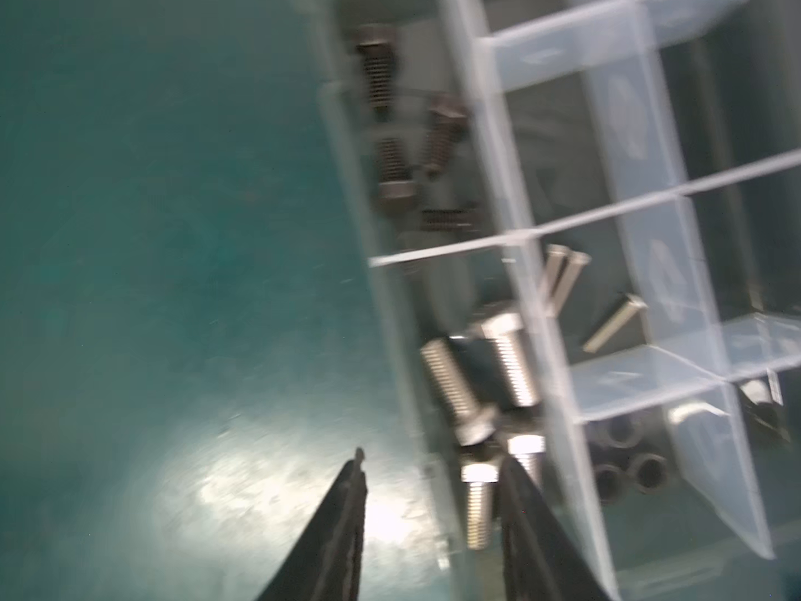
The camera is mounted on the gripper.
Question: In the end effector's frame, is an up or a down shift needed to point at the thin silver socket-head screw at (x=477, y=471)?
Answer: down

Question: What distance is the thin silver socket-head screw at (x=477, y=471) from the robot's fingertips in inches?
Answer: 4.2 in

